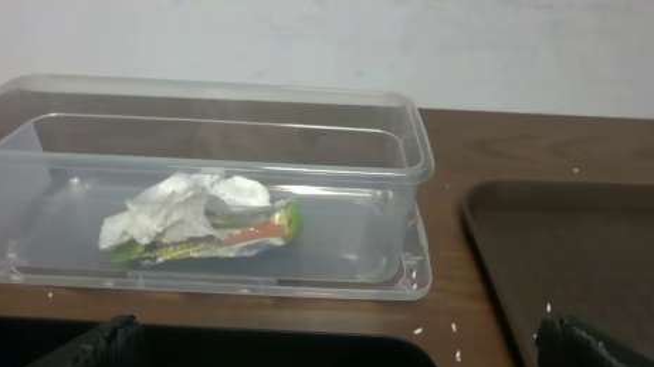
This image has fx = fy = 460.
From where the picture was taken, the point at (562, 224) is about 396 mm away.
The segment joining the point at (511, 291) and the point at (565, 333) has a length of 266 mm.
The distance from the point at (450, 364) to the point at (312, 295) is 101 mm.
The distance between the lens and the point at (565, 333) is 84 mm.
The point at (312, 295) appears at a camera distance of 323 mm.
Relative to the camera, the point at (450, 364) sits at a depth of 279 mm.
